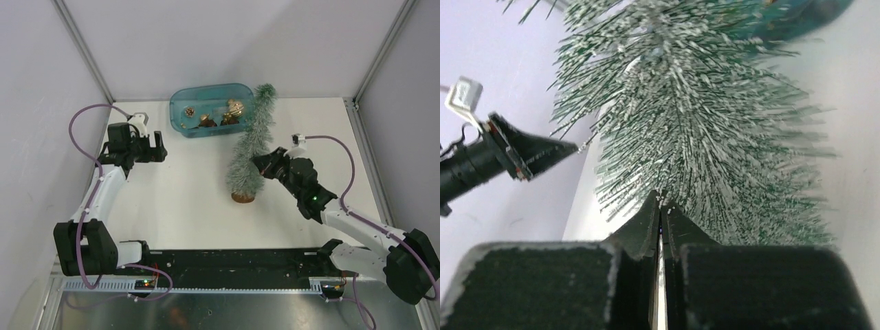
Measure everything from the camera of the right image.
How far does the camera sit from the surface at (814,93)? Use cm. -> The surface at (814,93) sits about 32.2 cm away.
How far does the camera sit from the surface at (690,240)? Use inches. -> Its depth is about 3.2 in.
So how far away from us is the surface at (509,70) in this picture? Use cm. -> 69.1 cm from the camera.
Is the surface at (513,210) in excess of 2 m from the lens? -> no
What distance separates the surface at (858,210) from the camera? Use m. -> Close to 0.252 m.
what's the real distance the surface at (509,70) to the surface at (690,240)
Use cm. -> 78.1 cm
